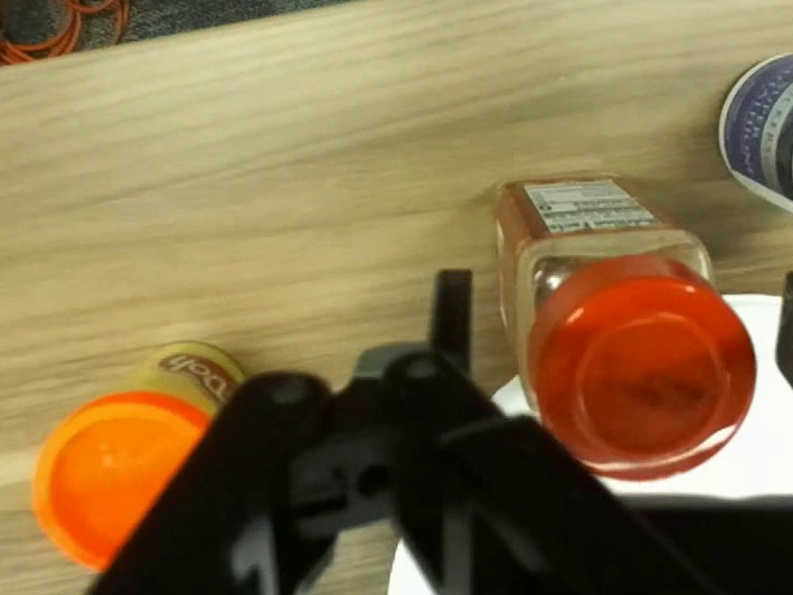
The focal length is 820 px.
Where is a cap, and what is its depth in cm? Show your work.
Position in the image: (639, 343)
Edges: (562, 284), (714, 451)
Apparent size = sqrt((714 - 562)**2 + (451 - 284)**2) = 226 px
Physical size ~ 4.3 cm
Distance = focal length * physical size / apparent size = 820 * 4.3 / 226 = 15.6 cm
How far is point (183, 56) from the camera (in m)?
0.24
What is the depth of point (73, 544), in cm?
21.4
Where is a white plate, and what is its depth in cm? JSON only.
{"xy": [777, 457], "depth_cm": 28.4}
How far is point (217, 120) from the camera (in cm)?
24.6
